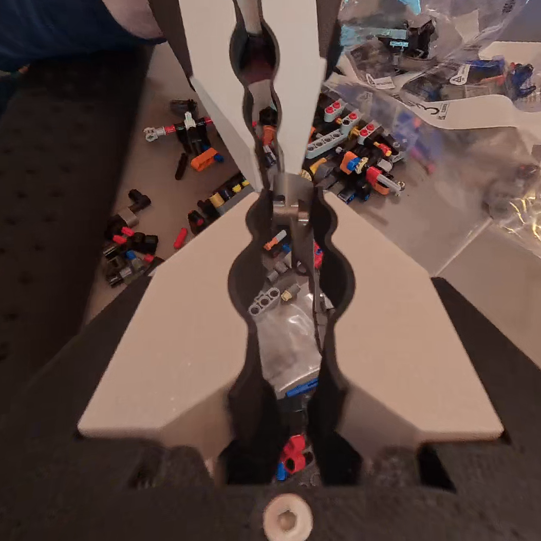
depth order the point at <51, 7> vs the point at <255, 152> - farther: point at <51, 7>
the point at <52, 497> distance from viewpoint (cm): 6.0
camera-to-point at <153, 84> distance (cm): 36.8
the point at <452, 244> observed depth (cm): 28.1
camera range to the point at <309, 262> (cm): 13.3
